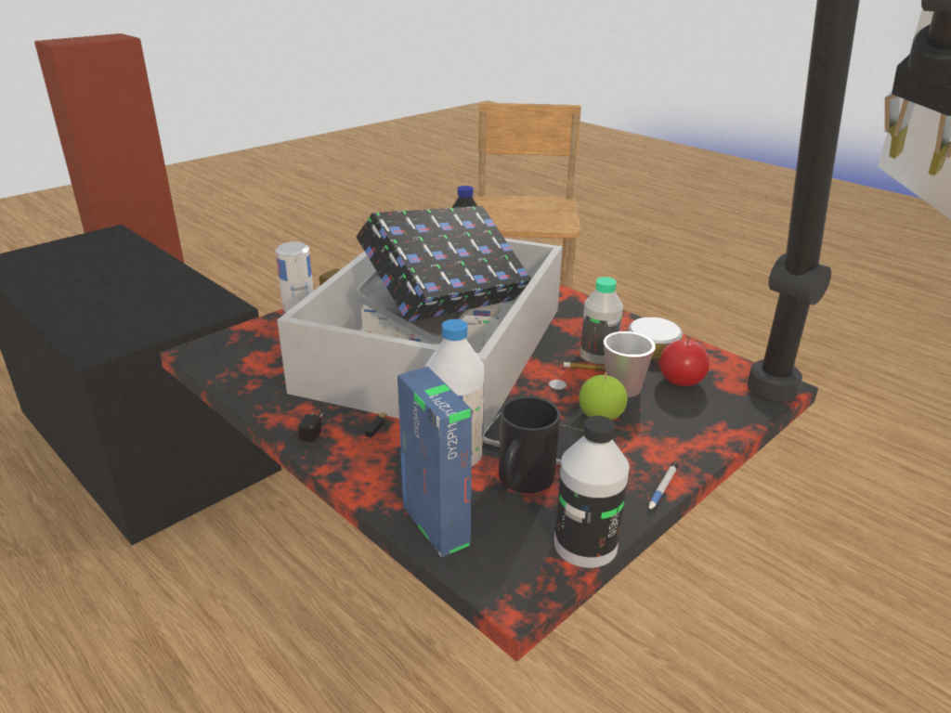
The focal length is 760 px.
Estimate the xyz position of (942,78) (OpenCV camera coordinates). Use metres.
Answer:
(0.601, -0.358, 0.979)

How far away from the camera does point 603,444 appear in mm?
757

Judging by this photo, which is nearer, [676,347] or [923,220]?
[676,347]

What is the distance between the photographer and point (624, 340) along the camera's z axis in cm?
111.6

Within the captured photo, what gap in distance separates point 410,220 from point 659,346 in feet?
1.407

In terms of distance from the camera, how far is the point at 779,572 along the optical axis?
6.719 feet

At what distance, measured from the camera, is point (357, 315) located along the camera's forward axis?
4.071ft

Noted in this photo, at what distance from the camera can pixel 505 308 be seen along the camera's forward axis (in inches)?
52.55

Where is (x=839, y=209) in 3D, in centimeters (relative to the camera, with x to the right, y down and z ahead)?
(219.9, -89.0, 459.7)

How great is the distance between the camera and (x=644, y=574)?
2036mm

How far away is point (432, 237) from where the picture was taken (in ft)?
3.629

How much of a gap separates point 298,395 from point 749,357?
7.773 ft

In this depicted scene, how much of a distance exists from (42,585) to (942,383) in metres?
3.078

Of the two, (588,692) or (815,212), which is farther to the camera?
(588,692)

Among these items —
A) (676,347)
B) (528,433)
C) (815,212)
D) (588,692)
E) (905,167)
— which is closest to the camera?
(528,433)

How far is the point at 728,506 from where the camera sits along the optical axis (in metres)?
2.274

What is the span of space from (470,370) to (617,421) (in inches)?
10.39
